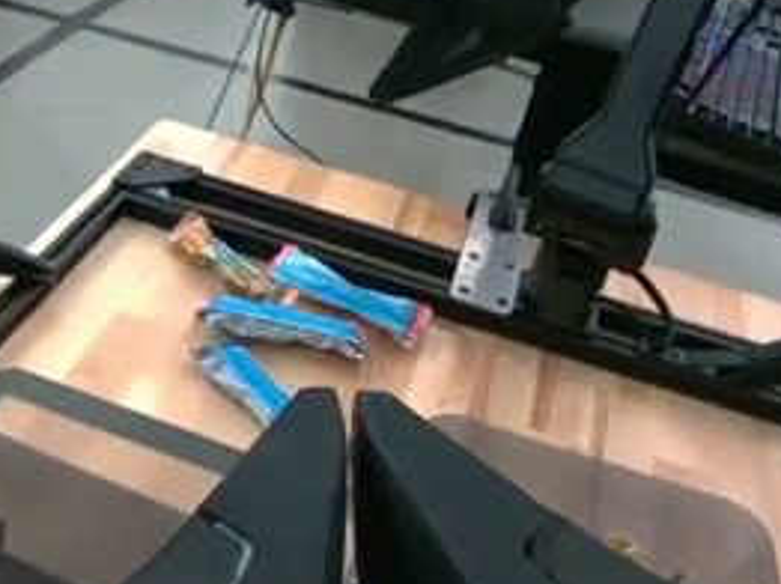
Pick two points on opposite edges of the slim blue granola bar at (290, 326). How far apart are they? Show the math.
Actual size ≈ 11.8 cm
Edge pixels: (200, 310), (362, 339)
Apparent size = √((362 - 200)² + (339 - 310)²) = 165 px
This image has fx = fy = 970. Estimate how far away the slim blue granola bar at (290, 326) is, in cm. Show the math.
Depth = focal length × actual size / apparent size = 970 × 11.8 / 165 = 69.4 cm
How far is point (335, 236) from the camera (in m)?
0.81
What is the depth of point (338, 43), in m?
3.45
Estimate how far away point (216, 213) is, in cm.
81.6
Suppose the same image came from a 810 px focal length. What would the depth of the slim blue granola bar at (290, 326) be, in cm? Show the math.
Depth = focal length × actual size / apparent size = 810 × 11.8 / 165 = 57.9 cm
